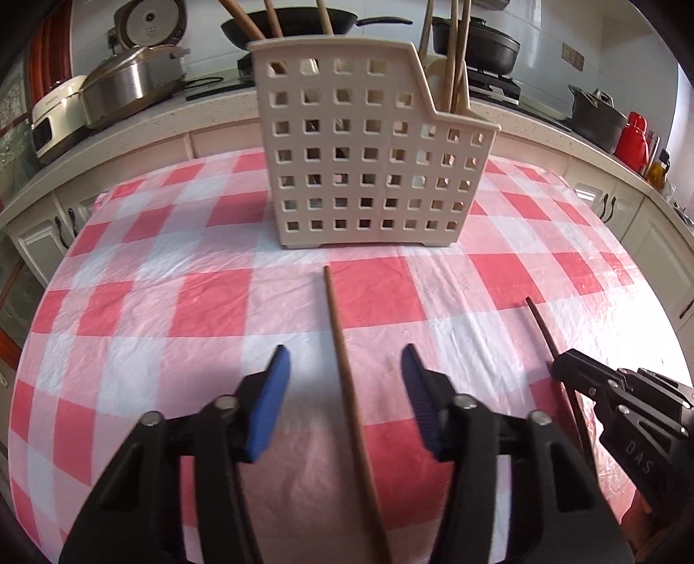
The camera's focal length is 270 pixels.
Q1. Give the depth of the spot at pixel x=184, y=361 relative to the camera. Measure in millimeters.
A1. About 139 mm.

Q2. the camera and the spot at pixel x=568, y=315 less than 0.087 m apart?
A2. Nope.

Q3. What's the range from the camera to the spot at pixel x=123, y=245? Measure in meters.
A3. About 0.211 m.

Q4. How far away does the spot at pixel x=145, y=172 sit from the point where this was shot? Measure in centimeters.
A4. About 32.7 cm.

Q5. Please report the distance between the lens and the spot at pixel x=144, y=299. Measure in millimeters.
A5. About 168 mm.

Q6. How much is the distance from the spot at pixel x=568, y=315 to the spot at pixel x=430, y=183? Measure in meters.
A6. About 0.162 m.

